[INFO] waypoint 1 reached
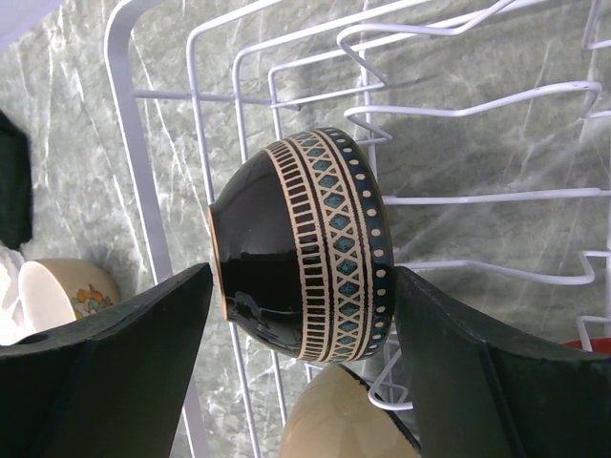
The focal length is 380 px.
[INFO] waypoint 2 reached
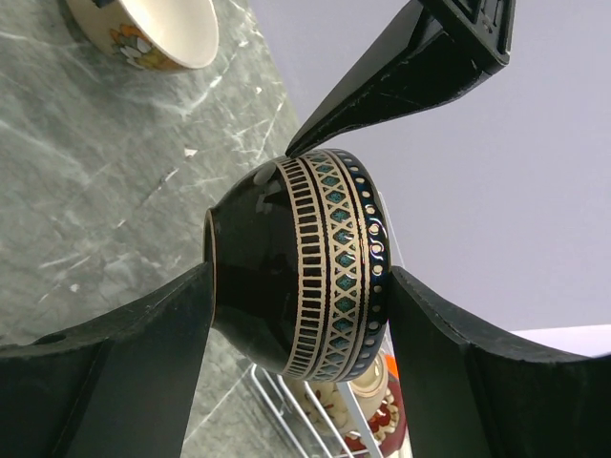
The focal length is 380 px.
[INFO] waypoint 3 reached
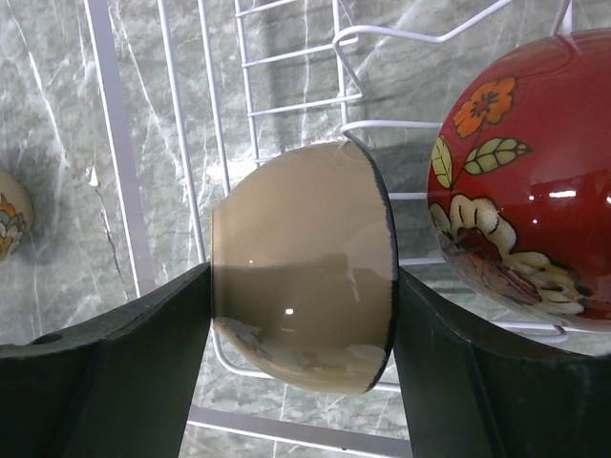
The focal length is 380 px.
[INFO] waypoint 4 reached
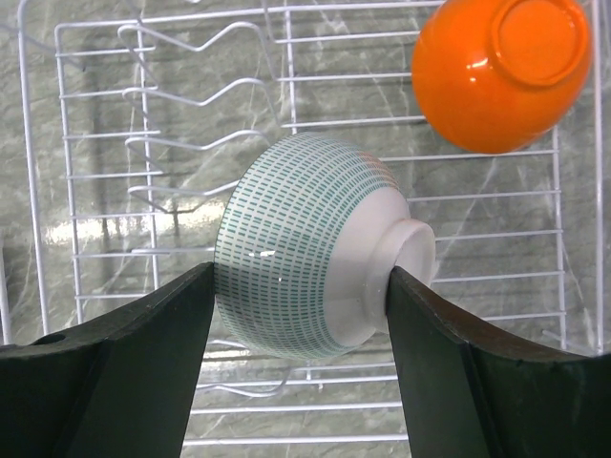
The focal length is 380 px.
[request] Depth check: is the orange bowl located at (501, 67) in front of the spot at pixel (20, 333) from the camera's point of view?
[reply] yes
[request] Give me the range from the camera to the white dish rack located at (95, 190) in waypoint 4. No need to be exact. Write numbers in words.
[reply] thirty centimetres
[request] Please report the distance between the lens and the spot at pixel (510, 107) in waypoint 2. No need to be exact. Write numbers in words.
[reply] fifty-three centimetres
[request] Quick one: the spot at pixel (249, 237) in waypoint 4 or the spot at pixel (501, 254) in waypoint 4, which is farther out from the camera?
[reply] the spot at pixel (501, 254) in waypoint 4
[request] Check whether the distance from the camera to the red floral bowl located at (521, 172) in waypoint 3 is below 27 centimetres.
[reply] yes
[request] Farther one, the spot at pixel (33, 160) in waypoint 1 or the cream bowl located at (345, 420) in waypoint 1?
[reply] the spot at pixel (33, 160) in waypoint 1
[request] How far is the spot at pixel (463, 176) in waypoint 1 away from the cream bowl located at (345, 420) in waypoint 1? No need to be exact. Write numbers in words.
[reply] fourteen centimetres
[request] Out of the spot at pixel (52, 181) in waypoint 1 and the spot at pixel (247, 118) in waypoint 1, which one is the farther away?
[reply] the spot at pixel (52, 181) in waypoint 1
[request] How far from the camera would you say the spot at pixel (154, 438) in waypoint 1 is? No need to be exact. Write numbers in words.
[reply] ten centimetres
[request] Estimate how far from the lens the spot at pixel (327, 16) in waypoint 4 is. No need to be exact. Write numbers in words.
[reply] twenty-nine centimetres
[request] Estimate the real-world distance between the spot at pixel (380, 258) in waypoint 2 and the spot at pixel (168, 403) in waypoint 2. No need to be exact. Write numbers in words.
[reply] eight centimetres
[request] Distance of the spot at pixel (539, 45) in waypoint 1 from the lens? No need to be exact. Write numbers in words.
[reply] eighteen centimetres
